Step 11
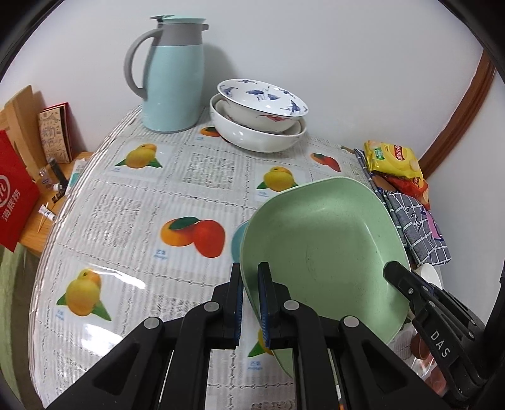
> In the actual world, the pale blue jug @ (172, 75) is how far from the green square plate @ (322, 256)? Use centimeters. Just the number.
35.1
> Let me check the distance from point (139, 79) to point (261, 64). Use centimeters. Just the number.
30.9
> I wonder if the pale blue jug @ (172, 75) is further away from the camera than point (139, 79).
No.
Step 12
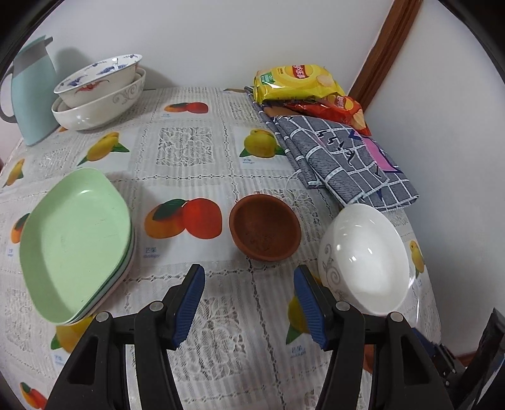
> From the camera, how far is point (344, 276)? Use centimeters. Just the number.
14.0
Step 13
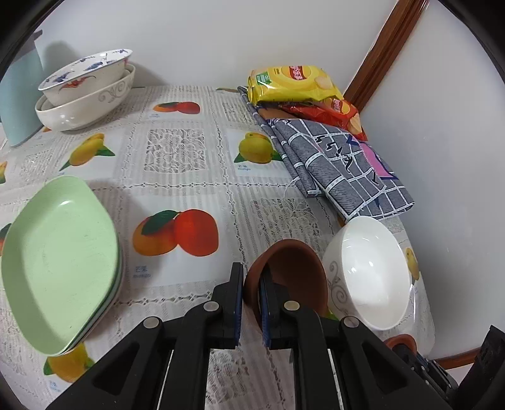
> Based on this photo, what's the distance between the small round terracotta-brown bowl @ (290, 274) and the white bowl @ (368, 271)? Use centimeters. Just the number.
13.9
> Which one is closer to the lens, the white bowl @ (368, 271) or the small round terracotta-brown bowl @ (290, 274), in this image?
small round terracotta-brown bowl
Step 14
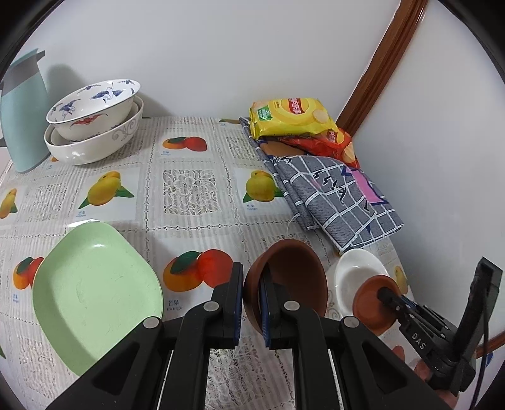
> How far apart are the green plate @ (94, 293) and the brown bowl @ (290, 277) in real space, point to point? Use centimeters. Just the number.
19.5
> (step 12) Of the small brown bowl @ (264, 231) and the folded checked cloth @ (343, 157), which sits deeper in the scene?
folded checked cloth
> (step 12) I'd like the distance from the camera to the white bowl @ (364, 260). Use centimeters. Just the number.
21.0
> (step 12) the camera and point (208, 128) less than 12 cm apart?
No.
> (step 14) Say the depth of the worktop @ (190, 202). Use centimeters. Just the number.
26.0
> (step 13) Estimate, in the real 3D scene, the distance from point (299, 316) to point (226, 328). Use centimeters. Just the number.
2.9
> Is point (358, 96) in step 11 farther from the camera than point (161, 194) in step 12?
Yes.
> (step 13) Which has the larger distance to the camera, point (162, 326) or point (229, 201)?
point (229, 201)
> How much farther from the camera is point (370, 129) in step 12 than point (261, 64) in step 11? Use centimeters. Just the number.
13.8
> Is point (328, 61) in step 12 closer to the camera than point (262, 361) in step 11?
No.
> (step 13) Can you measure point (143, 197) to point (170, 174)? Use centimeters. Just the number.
4.4
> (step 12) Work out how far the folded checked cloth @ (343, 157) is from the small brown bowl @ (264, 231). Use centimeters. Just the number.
20.1
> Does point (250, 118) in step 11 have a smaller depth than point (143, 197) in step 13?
No.
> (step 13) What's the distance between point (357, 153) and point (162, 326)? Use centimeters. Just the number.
37.3
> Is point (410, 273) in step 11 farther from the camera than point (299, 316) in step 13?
Yes.
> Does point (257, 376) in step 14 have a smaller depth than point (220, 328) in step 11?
No.
